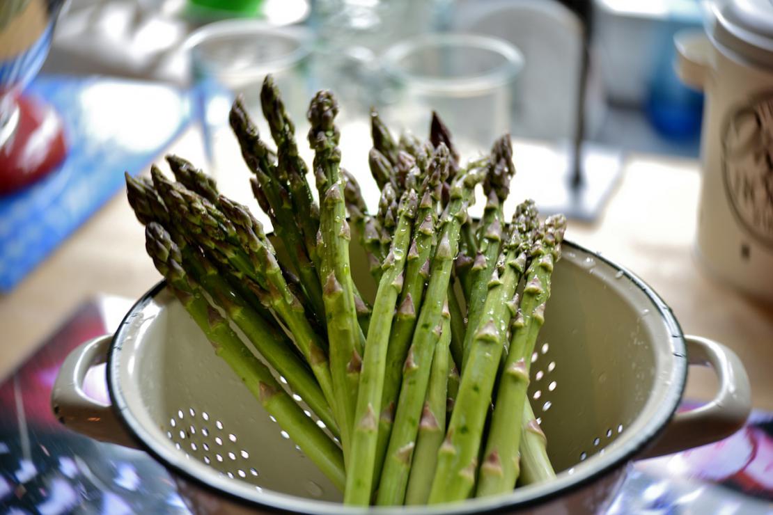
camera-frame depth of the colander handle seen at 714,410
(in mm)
approx. 476 millimeters
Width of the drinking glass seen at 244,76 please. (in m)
approx. 0.078 meters
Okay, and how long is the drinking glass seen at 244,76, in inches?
approx. 4.4 inches
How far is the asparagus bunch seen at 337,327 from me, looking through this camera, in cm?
approx. 50.1 centimeters
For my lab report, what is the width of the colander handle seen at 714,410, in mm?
approx. 30 millimeters
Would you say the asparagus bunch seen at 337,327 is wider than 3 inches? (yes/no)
yes
